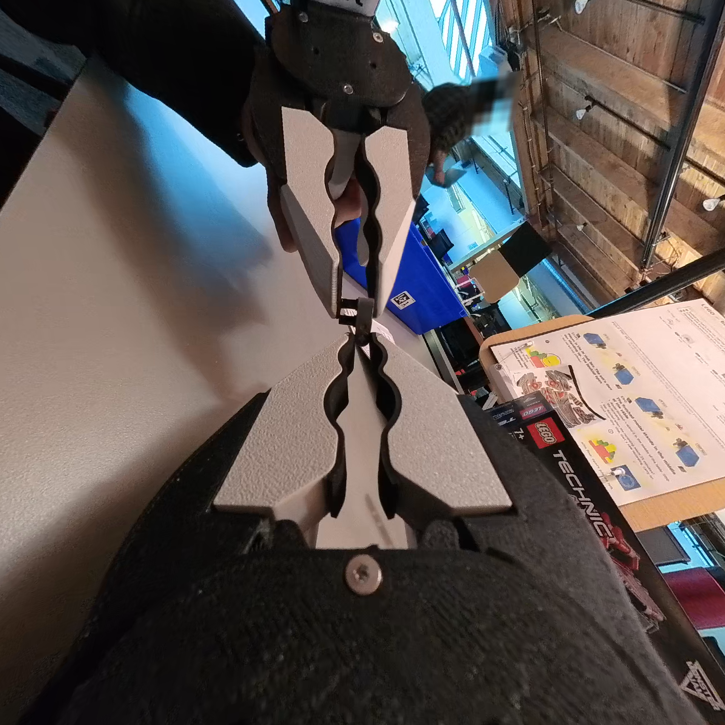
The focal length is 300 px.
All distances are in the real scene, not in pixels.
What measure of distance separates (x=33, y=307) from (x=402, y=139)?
0.583 ft

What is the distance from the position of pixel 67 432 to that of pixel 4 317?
0.138 feet

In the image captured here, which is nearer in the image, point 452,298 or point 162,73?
point 162,73

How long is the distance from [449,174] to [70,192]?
196.91 inches

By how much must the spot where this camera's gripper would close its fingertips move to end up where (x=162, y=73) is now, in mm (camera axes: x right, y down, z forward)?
(-128, -171, 42)

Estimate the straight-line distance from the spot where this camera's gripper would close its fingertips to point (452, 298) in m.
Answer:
0.42

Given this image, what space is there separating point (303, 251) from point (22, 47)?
164.1cm

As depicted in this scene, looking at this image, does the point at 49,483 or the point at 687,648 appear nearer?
the point at 49,483

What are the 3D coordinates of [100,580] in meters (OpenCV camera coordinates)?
(-0.074, 0.062, 0.086)

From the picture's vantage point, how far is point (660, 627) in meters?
0.26

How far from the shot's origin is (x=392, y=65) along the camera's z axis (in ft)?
0.54

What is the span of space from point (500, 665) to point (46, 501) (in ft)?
0.38

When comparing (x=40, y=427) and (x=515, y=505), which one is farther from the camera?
(x=40, y=427)

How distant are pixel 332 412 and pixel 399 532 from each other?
163 millimetres

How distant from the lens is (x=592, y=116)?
426.0 cm

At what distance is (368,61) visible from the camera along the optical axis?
160mm

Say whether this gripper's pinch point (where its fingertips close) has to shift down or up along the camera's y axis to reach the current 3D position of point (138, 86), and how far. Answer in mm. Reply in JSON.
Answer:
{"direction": "up", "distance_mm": 173}

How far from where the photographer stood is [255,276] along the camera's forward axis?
0.760 feet

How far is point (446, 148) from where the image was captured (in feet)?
6.54

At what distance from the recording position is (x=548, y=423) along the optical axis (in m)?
0.37

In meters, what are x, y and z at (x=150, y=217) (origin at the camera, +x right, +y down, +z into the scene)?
(-0.119, -0.082, 0.171)

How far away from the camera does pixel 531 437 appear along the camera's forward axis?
0.37 meters

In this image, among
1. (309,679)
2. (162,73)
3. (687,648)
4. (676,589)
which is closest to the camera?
(309,679)

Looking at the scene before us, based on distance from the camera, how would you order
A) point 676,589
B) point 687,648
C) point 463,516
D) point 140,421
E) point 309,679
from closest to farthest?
point 309,679 → point 463,516 → point 140,421 → point 687,648 → point 676,589

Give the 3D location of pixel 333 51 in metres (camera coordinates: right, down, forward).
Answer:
(-0.015, -0.158, 0.155)

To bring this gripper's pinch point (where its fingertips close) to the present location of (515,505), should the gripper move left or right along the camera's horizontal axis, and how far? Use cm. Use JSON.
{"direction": "right", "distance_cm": 3.2}

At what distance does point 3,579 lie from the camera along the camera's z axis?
2.89 inches
